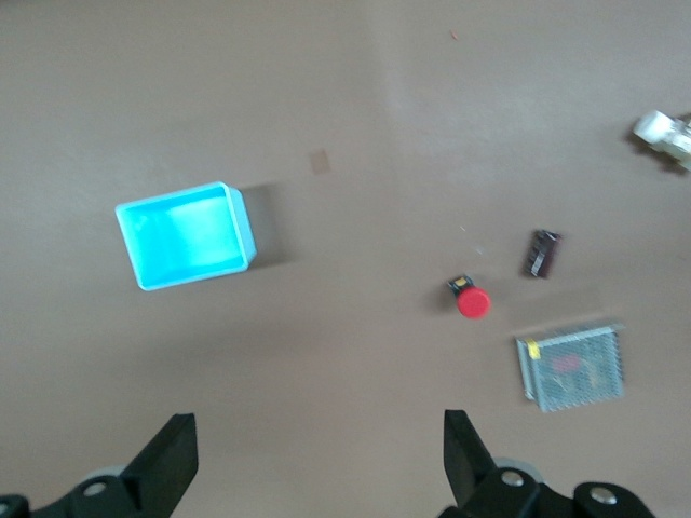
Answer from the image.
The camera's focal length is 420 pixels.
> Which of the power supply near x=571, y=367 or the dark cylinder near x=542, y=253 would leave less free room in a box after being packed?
the power supply
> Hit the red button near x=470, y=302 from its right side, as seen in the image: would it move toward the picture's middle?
yes
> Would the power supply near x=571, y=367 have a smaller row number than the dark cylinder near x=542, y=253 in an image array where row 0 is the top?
no
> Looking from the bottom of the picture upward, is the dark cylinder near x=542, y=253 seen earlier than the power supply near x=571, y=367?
no
